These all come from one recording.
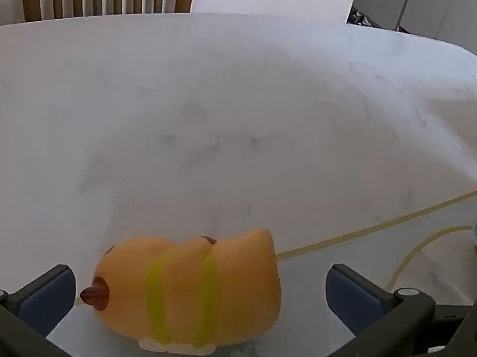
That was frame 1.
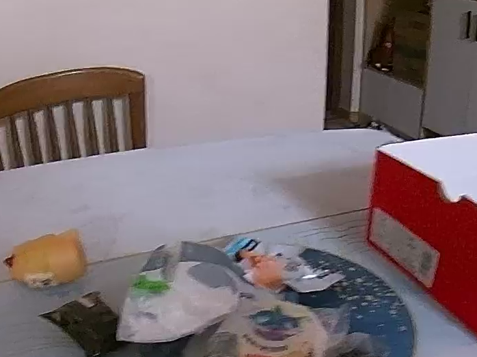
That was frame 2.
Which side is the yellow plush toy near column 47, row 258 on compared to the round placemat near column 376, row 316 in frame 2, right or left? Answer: left
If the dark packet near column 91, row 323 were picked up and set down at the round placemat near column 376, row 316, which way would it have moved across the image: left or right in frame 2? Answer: right
